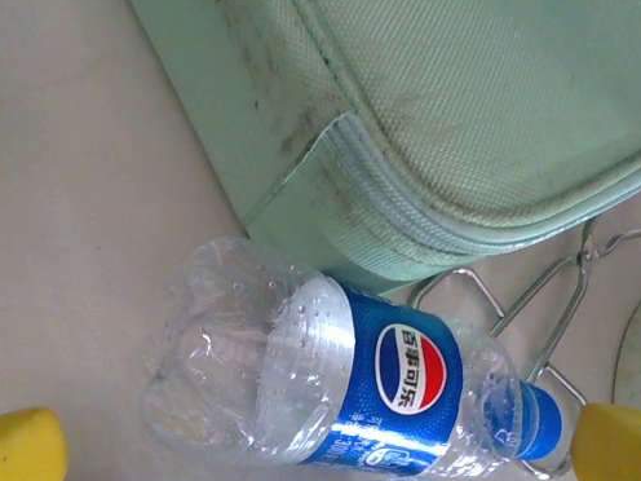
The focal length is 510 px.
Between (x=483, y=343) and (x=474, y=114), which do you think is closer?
(x=474, y=114)

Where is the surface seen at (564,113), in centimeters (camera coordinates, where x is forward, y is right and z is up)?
(15.9, 7.5, 3.9)

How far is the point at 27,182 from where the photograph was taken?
17.1cm

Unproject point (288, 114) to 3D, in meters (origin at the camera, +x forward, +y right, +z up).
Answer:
(0.139, -0.009, 0.035)

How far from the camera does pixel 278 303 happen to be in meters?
0.136

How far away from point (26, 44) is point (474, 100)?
162 millimetres

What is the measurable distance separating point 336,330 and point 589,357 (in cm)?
18.3

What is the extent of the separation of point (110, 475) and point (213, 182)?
0.355 feet

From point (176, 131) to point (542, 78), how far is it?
5.22 inches

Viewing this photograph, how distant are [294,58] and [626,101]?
0.399ft

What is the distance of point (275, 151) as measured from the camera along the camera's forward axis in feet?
0.503

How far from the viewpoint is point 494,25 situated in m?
0.158

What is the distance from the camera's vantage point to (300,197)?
154mm

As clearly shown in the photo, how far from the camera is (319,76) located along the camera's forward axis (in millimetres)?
130

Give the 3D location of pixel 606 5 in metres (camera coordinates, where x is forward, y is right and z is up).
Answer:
(0.194, 0.108, 0.089)

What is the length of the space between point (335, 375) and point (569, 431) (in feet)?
0.534

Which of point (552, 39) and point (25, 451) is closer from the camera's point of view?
point (25, 451)

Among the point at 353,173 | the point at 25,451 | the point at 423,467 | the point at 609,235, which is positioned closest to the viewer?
the point at 25,451

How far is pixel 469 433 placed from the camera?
0.160 meters

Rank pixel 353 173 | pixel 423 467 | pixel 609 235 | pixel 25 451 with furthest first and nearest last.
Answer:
pixel 609 235
pixel 423 467
pixel 353 173
pixel 25 451

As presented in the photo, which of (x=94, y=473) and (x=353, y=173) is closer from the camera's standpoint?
(x=353, y=173)

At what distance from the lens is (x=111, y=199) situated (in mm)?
182

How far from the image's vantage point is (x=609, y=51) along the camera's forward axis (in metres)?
0.183
